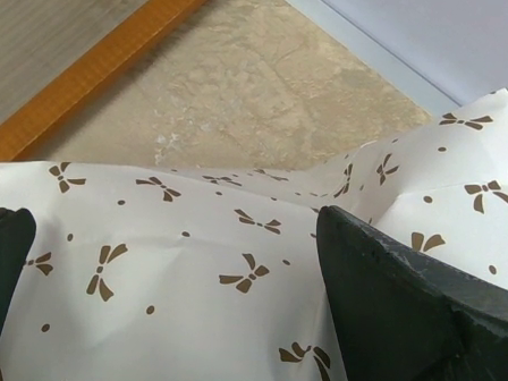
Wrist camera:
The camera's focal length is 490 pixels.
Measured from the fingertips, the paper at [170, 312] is 2.8 cm away.
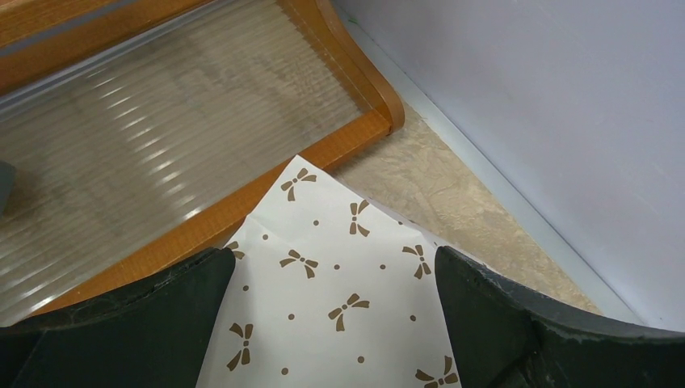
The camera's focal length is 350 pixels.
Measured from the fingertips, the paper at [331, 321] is 2.7 cm away.
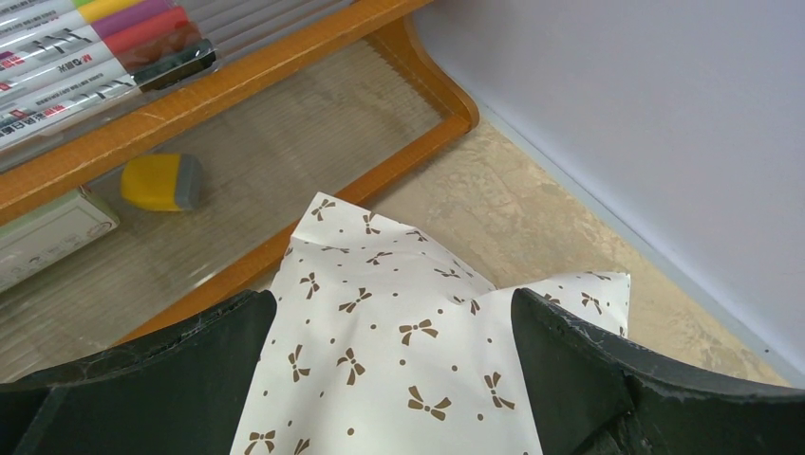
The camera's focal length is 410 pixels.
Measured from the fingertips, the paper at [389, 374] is 4.2 cm away.
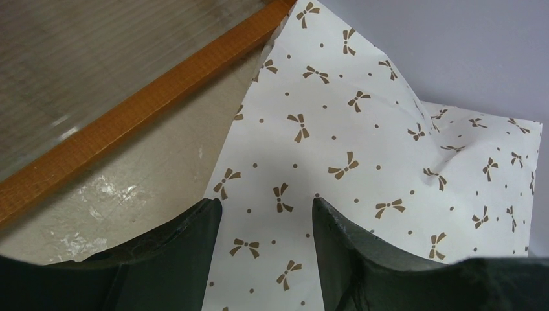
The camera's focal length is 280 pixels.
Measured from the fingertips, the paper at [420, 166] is 11.7 cm away.
